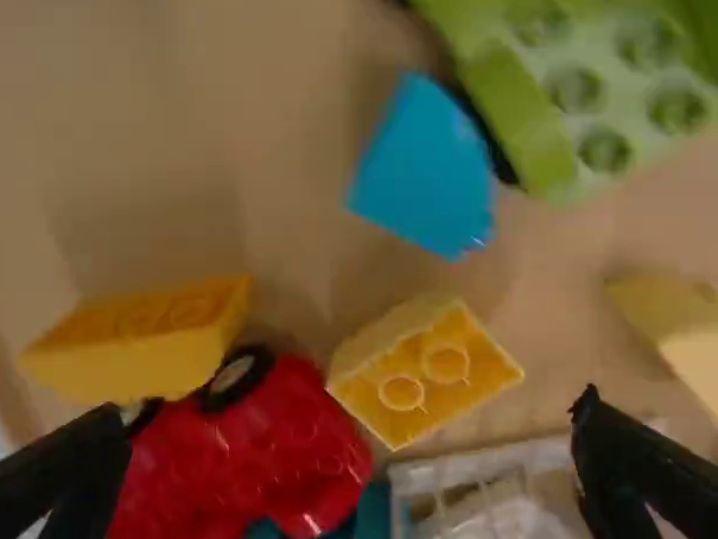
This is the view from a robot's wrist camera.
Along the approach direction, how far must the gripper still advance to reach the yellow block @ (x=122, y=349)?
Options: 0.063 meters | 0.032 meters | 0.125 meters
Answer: 0.032 meters
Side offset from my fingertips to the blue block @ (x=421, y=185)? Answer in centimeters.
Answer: right 1.5 centimeters
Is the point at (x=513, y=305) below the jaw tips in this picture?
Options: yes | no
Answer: no
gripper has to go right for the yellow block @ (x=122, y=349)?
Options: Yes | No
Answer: No
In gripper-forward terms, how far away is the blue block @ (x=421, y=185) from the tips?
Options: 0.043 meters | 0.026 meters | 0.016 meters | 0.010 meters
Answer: 0.026 meters
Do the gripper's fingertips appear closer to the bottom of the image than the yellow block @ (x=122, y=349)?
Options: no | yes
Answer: yes
